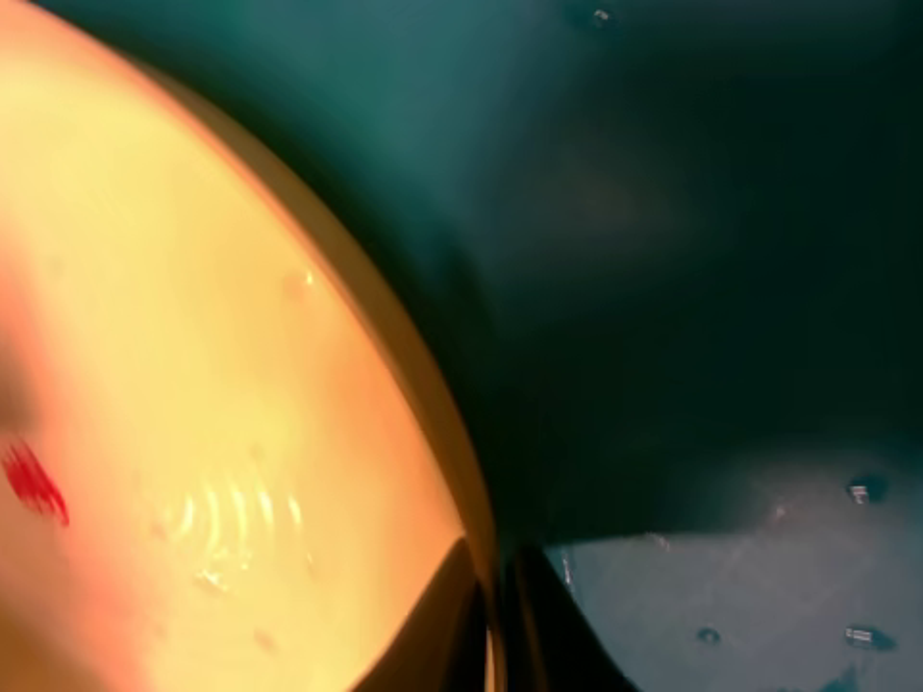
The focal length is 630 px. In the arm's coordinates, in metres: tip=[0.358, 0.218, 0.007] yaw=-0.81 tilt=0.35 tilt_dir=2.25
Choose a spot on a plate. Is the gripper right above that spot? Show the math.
Plate: at (137, 289)
Going straight down, the gripper lands at: (516, 526)
Error right in the picture ~ -0.073 m
Error up in the picture ~ 0.034 m
Picture right, in the arm's axes = (cos(yaw), sin(yaw)) = (cos(-0.81), sin(-0.81)) = (0.689, -0.724)
Picture up, in the arm's axes = (-sin(yaw), cos(yaw)) = (0.724, 0.689)
Move = error right * picture right + error up * picture up = -0.073 * (0.689, -0.724) + 0.034 * (0.724, 0.689) = (-0.026, 0.076) m
New position = tip + move = (0.358, 0.218) + (-0.026, 0.076) = (0.332, 0.294) m
Distance to move = sqrt((-0.026)**2 + 0.076**2) = 0.080 m
Lined up (within 0.02 m)? 0.080 >= 0.02, so no
